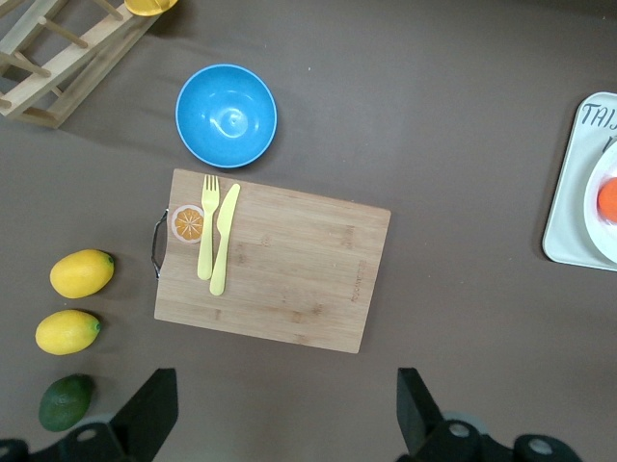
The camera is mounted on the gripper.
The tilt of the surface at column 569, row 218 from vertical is 89 deg.
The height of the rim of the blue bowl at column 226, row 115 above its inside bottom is 3.9 centimetres.
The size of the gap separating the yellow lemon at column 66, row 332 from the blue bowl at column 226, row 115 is 29.4 centimetres.
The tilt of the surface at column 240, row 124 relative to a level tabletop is 2 deg.
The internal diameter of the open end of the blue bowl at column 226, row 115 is 12.6 centimetres.
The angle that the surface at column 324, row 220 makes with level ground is 0 deg.
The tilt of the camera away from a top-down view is 9 deg.
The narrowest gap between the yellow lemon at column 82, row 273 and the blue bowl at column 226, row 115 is 20.2 centimetres.
